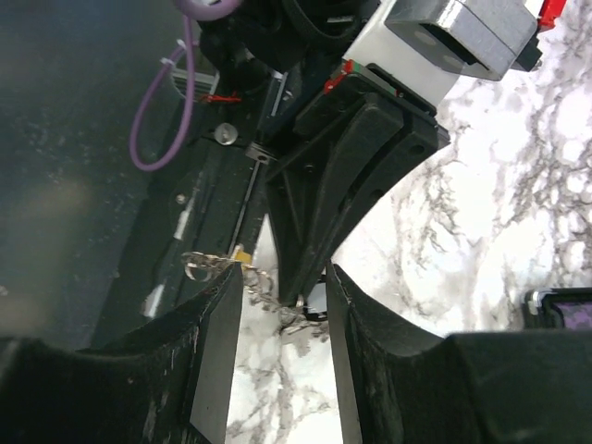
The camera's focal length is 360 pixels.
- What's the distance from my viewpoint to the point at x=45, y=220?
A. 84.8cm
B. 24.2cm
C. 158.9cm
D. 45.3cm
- D
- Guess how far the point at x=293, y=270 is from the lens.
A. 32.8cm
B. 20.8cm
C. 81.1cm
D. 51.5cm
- B
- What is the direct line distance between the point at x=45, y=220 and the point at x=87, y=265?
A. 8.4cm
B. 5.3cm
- A
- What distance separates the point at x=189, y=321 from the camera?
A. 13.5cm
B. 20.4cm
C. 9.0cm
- C
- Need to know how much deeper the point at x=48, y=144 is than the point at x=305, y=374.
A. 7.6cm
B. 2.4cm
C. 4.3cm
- A
